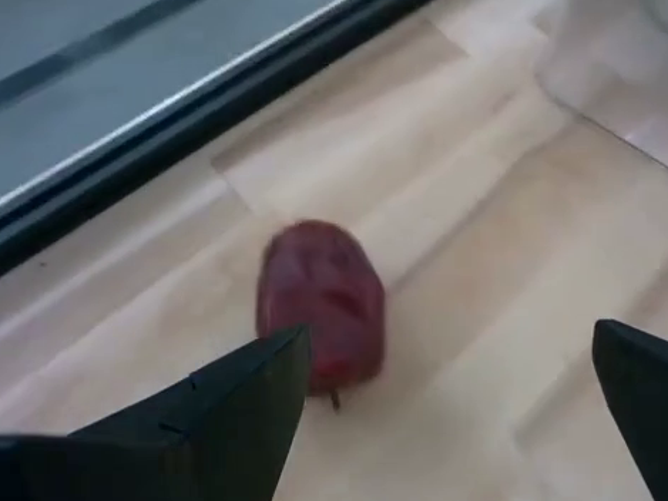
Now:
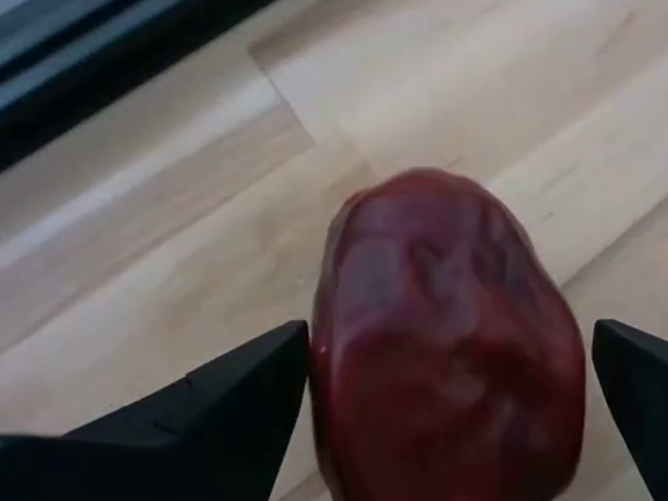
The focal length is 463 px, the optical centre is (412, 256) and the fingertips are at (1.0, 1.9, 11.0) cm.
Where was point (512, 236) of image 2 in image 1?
[350, 246]
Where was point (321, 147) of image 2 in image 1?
[256, 215]
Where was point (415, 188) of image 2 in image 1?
[301, 229]
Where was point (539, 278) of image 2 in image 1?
[364, 265]
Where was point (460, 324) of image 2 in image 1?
[324, 285]
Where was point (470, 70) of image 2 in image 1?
[340, 166]
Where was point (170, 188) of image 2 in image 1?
[164, 244]
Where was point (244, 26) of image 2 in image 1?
[206, 147]
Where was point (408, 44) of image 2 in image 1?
[305, 153]
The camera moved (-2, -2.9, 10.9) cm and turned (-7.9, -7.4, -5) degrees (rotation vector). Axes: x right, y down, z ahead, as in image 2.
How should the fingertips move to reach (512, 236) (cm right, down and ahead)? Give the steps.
Same point in image 1: (350, 246)
Lens distortion: small
With the camera's turn undone = (350, 246) rotated by (7.9, 7.4, 5) degrees = (414, 179)
Shift in x = 414 - 512 = -98 px
Pixels from centre = 414 - 412 = 2 px
Depth = (focal length × move right - pixels from centre × move ahead) / shift = (463 × (-2) - 2 × 10.9) / (-98) = (-926 - 21.8) / (-98) = -947.8 / (-98) = 9.7 cm
Right of the camera = (x - centre x) × depth / focal length = (512 - 412) × 9.7 / 463 = 2.1 cm
Down from the camera = (y - centre y) × depth / focal length = (236 - 256) × 9.7 / 463 = -0.4 cm
From the fingertips = (right, down, depth) - fingertips = (2.1, -0.4, 9.7) - (1.0, 1.9, 11.0) = (1.1, -2.3, -1.3) cm
Between the fingers? no
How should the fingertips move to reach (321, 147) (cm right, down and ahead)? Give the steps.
Same point in image 1: (256, 215)
Lens distortion: small
With the camera's turn undone = (256, 215) rotated by (7.9, 7.4, 5) degrees = (324, 141)
Shift in y = 141 - 147 = -6 px, too small to triangulate
Depth ≈ 14.5 cm
Right of the camera = (x - centre x) × depth / focal length = (321 - 412) × 14.5 / 463 = -2.8 cm
Down from the camera = (y - centre y) × depth / focal length = (147 - 256) × 14.5 / 463 = -3.4 cm
From the fingertips = (right, down, depth) - fingertips = (-2.8, -3.4, 14.5) - (1.0, 1.9, 11.0) = (-3.8, -5.3, 3.5) cm
Between the fingers? no
